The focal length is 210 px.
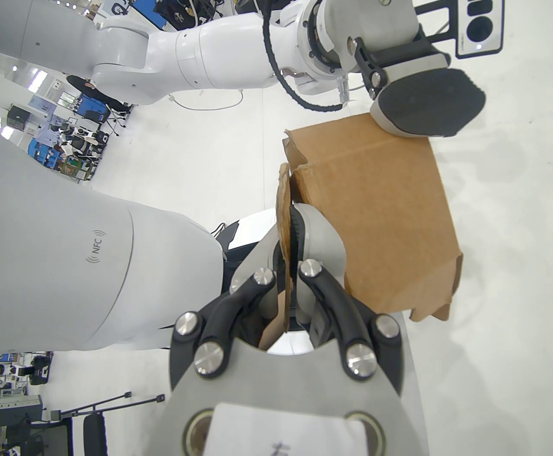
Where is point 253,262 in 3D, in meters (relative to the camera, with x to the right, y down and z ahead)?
(-0.014, 0.021, 0.098)

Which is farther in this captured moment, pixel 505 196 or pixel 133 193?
pixel 133 193

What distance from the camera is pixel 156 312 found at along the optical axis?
277 mm

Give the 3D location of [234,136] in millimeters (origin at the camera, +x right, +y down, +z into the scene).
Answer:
(-420, -718, 1789)

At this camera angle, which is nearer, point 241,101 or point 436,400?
point 436,400

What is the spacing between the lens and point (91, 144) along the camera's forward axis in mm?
4134

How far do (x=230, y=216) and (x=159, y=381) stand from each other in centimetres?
131.3

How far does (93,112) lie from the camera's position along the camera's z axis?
412.0 cm

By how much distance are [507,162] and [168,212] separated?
48.8cm

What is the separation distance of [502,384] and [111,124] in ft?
20.713

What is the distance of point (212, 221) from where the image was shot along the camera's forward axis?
160.5 cm

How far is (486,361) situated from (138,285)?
0.406 meters

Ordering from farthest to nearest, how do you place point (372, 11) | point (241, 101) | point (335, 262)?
point (241, 101)
point (372, 11)
point (335, 262)

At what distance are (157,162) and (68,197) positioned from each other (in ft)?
8.954

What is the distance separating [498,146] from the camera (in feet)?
0.800

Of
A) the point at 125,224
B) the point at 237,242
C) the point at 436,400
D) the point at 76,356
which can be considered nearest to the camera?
the point at 436,400

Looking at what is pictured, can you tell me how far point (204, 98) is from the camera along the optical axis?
7.695ft

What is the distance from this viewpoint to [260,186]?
143.3cm

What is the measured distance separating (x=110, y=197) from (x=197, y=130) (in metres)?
2.240

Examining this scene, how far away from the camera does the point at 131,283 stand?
0.249 meters

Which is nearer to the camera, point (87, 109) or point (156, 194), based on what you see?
point (156, 194)

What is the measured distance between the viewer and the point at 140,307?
258 mm

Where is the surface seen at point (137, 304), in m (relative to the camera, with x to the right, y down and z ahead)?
(-0.189, 0.112, 0.256)
